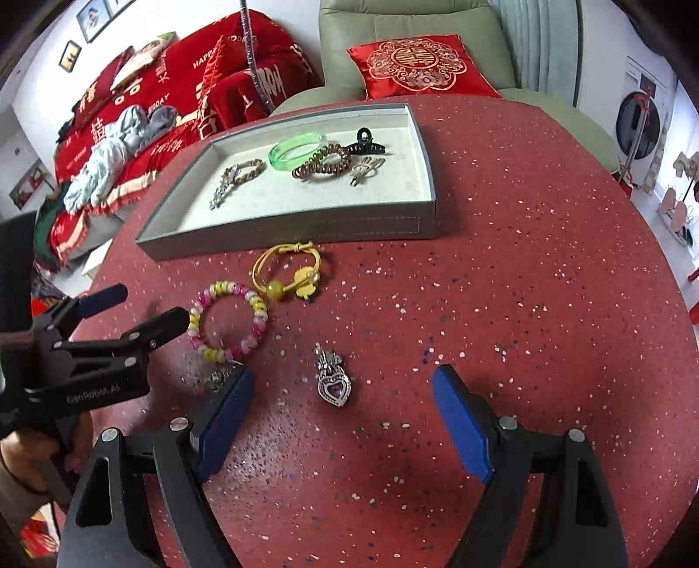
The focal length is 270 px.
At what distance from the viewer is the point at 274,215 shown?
181mm

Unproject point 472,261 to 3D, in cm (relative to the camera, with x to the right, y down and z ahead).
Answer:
(9.2, -2.6, 17.3)

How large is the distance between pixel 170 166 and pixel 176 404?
19.25 inches

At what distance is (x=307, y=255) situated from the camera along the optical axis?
0.20 m

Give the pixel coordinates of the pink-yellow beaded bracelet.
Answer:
(227, 321)

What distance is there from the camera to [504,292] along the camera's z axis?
0.16m

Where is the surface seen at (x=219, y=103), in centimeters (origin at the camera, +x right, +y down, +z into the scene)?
(-37.4, -59.4, 59.7)

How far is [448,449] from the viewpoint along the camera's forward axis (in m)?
0.12

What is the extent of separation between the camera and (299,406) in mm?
146

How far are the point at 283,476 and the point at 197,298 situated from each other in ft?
0.51

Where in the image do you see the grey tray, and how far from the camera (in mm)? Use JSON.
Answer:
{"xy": [284, 238], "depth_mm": 203}

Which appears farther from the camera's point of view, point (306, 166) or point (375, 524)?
point (306, 166)

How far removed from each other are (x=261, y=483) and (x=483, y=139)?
0.40 metres

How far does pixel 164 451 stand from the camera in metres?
0.06

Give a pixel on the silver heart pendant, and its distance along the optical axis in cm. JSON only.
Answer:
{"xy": [334, 385], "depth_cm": 14.5}

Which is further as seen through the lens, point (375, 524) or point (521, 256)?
point (521, 256)

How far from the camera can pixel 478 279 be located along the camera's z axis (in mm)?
165

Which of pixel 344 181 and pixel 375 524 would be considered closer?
pixel 375 524

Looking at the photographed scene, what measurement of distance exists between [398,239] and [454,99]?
36.2 centimetres

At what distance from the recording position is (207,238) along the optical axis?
0.682ft

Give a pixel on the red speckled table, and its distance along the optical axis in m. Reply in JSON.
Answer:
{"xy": [524, 306], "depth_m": 0.148}
